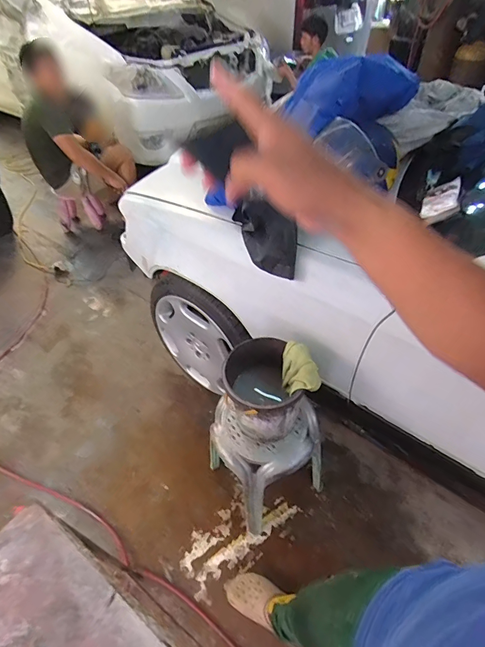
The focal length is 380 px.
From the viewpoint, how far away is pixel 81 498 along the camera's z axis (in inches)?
54.61

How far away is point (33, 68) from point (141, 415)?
1867 millimetres

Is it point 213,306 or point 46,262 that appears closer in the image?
point 213,306

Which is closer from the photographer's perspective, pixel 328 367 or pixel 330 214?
pixel 330 214

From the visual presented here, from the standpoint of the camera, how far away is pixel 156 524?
1.33 m

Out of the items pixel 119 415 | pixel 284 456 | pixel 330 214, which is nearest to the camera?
pixel 330 214

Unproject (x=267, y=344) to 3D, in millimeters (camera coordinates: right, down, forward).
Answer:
(71, 60, 1073)

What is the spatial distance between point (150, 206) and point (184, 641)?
1.32m

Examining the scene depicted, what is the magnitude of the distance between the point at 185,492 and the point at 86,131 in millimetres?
2324

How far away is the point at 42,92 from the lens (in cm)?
193.6

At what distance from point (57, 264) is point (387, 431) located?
81.23 inches

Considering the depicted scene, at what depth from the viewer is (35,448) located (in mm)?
1521

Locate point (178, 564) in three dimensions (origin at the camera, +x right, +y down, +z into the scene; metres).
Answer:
(-0.212, 0.799, 1.245)

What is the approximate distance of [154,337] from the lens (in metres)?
1.87

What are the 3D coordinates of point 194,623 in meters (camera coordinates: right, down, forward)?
(-0.144, 0.907, 1.135)

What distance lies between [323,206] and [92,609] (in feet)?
2.32

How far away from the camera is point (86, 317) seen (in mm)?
1955

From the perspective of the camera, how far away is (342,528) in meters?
1.31

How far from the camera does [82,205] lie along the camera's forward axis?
2.40m

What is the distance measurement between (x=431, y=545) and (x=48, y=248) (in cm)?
249.4

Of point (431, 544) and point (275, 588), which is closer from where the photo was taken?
point (275, 588)

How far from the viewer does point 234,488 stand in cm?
141.4

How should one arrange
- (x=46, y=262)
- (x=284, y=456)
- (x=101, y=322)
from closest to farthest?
(x=284, y=456) < (x=101, y=322) < (x=46, y=262)
